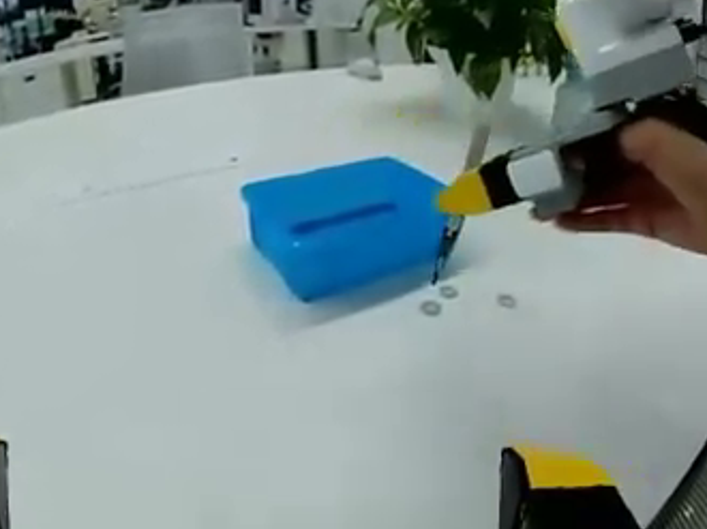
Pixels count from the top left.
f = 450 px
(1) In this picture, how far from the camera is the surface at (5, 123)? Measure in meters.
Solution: I'd estimate 1.907 m.
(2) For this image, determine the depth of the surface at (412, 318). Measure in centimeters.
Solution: Around 34.7 cm.
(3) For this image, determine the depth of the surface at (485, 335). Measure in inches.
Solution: I'd say 13.0 in.
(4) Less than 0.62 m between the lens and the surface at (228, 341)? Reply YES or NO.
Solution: YES
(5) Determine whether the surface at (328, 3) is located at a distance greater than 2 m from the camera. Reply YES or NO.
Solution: YES
